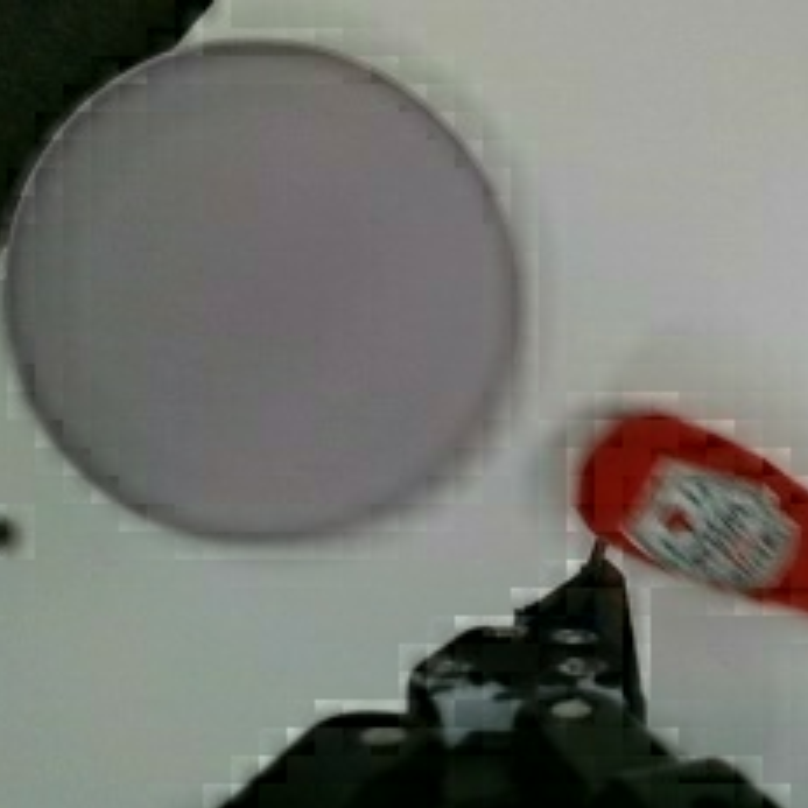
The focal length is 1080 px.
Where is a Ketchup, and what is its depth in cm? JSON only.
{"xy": [739, 526], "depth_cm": 51.4}
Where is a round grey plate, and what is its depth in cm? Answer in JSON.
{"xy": [264, 292], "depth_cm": 50.1}
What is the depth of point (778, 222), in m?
0.54
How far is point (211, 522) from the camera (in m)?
0.52
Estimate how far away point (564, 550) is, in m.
0.54
